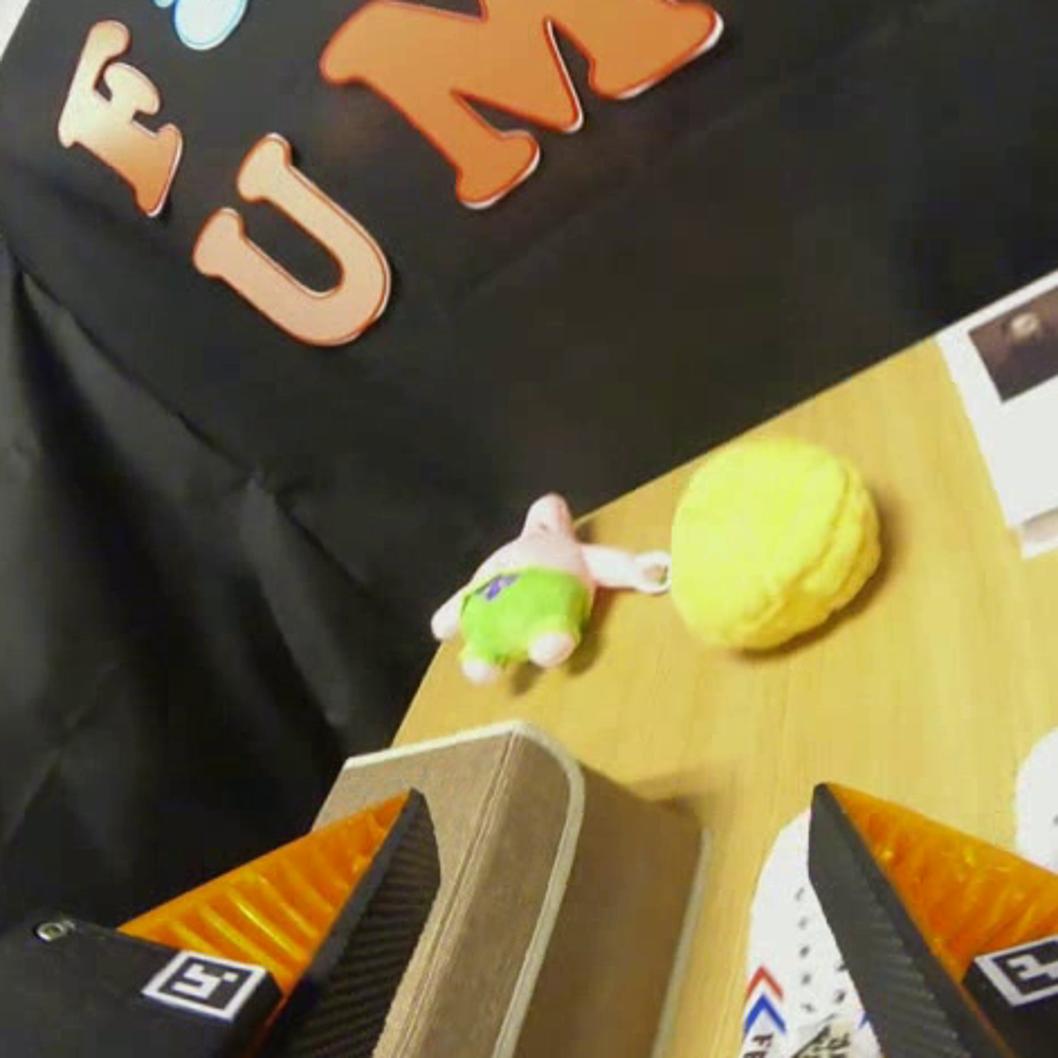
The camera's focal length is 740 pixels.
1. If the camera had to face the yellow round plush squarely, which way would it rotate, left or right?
Right
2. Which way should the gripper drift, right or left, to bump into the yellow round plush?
Right
